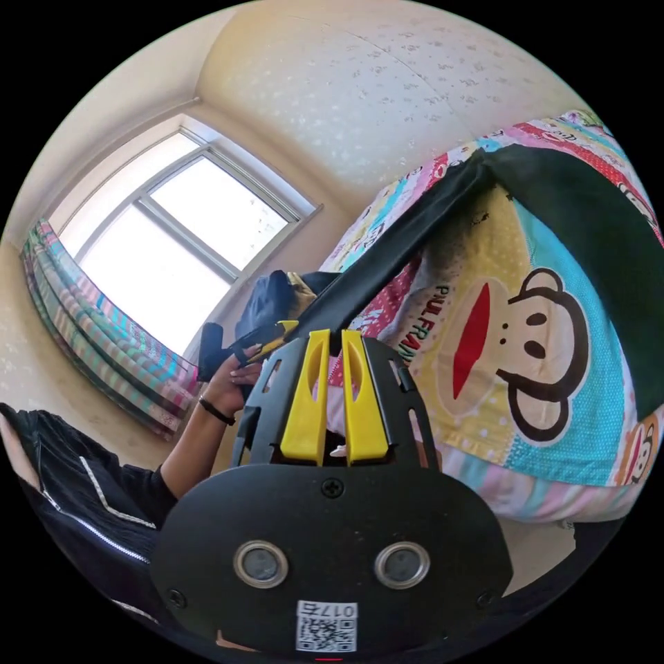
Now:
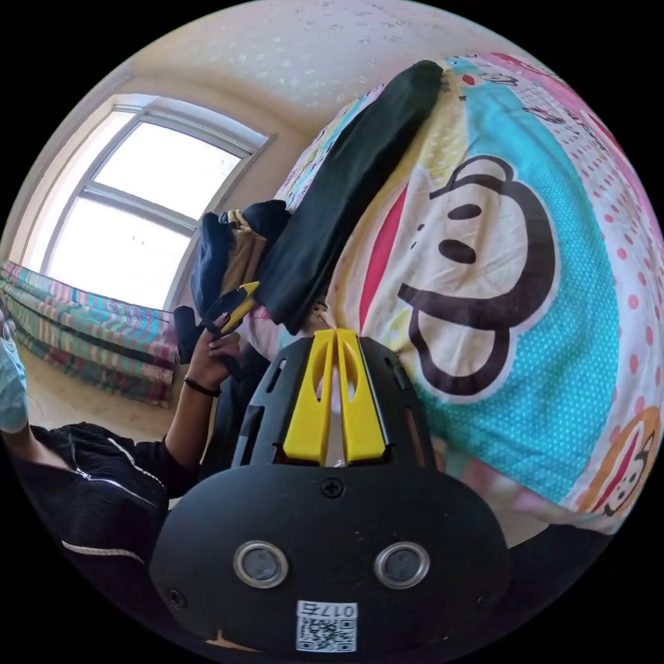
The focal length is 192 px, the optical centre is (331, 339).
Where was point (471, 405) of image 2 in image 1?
[552, 445]
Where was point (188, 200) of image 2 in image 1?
[234, 250]
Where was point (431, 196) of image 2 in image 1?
[508, 302]
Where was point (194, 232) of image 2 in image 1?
[234, 281]
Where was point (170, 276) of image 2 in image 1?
[203, 316]
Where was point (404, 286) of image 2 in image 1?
[502, 372]
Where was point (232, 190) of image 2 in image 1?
[277, 251]
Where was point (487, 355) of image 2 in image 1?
[559, 413]
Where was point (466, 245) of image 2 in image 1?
[540, 344]
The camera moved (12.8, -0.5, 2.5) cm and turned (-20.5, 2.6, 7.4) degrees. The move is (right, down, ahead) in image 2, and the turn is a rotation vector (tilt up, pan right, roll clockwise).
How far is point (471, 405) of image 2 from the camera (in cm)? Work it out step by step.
In image 1: (552, 445)
Lens distortion: too large to triangulate
Depth: about 9.5 cm
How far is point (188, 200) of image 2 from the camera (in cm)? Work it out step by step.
In image 1: (234, 250)
Lens distortion: too large to triangulate
Depth: about 108.4 cm
